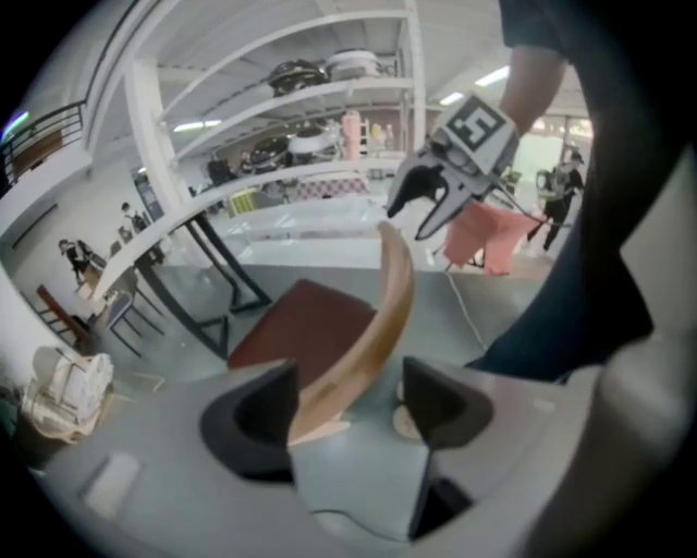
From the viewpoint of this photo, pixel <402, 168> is 21.2 cm away.
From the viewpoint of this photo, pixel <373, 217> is 107.6 cm away.
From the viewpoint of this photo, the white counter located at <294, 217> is 127.6 cm away.
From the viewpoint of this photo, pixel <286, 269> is 134.7 cm away.
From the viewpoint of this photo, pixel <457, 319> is 84.1 cm away.
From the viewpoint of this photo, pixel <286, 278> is 126.5 cm away.
